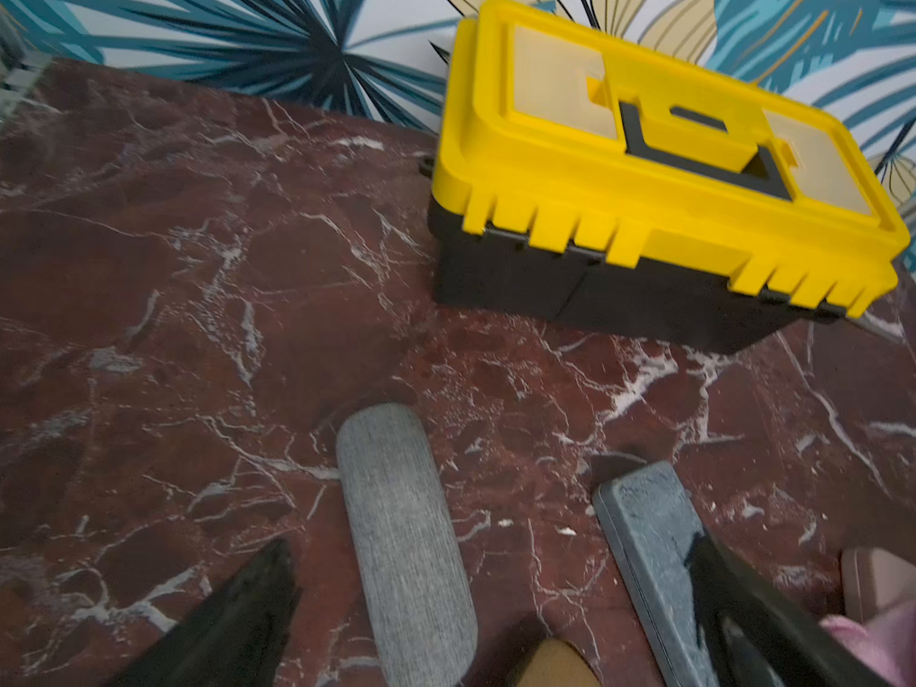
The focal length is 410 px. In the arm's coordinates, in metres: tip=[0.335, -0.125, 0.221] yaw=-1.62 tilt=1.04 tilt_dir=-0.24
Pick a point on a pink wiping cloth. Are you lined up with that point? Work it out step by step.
Pink wiping cloth: at (910, 640)
Going straight down, the gripper lands at: (402, 571)
Gap right in the picture ≈ 0.371 m
Gap up in the picture ≈ -0.040 m
Picture right, in the arm's axes = (cos(yaw), sin(yaw)) = (cos(-1.62), sin(-1.62)) = (-0.049, -0.999)
Picture up, in the arm's axes = (-sin(yaw), cos(yaw)) = (0.999, -0.049)
Move = gap right * picture right + gap up * picture up = 0.371 * (-0.049, -0.999) + (-0.040) * (0.999, -0.049) = (-0.058, -0.369) m
Goal = tip + move = (0.335, -0.125) + (-0.058, -0.369) = (0.277, -0.494) m
Length of the move = sqrt((-0.058)^2 + (-0.369)^2) = 0.374 m
Lined up (within 0.02 m)? 0.374 >= 0.02, so no
